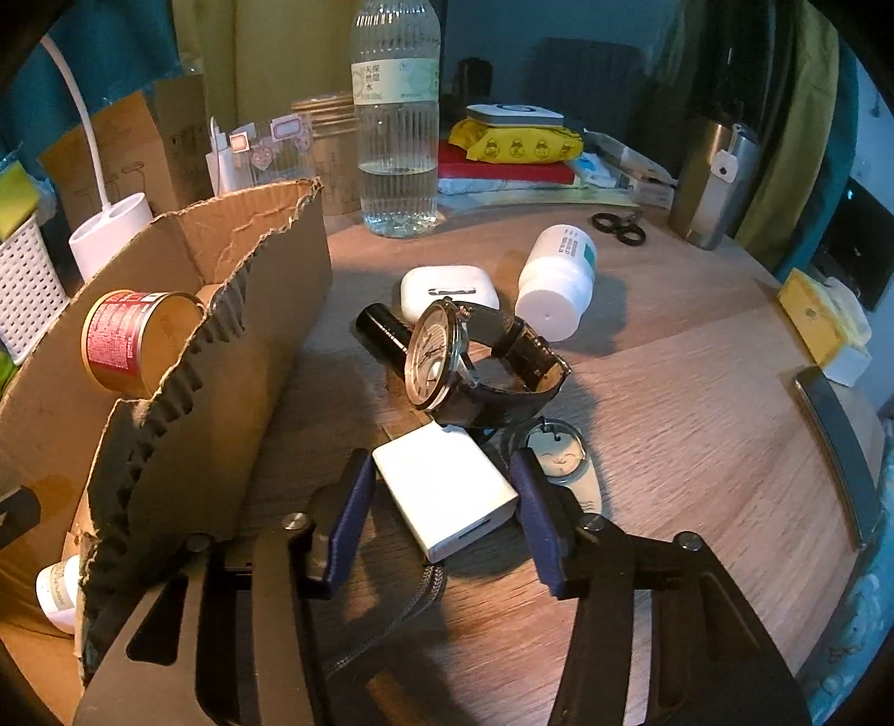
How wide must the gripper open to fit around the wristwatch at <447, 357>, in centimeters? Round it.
6 cm
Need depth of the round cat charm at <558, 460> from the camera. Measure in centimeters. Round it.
13 cm
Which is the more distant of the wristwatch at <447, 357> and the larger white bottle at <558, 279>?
the larger white bottle
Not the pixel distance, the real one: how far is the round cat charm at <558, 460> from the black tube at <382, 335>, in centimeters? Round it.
10 cm
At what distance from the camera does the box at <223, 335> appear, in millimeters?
94 mm
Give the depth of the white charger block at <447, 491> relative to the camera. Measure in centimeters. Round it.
10 cm
